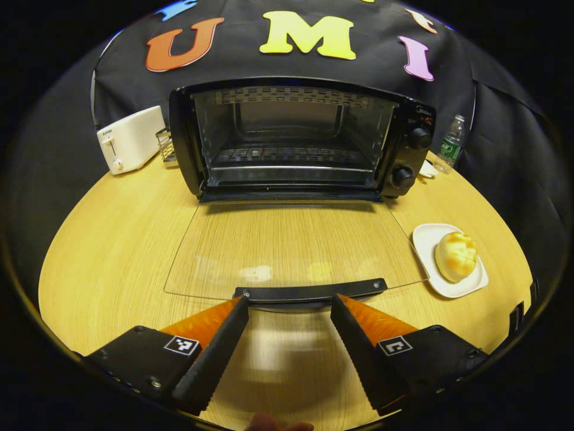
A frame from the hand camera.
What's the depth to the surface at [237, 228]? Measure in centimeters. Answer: 25.0 centimeters
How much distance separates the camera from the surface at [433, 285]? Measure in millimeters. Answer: 168 millimeters
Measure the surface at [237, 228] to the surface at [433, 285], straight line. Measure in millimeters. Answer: 271 millimeters
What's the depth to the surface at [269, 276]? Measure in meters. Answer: 0.198 meters
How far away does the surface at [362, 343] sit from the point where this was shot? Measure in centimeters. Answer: 7.5 centimeters
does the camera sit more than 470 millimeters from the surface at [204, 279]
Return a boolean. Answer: False
